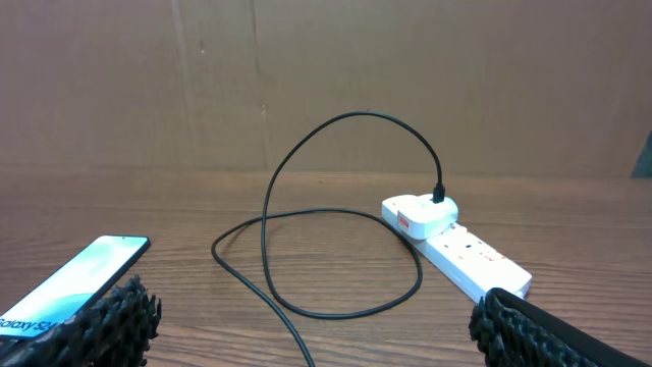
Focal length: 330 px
### Should the end effector go left or right so it's aligned with the phone?
left

### How far must the jaws travel forward to reach the level of the phone (centimeters)? A rough figure will do.
22 centimeters

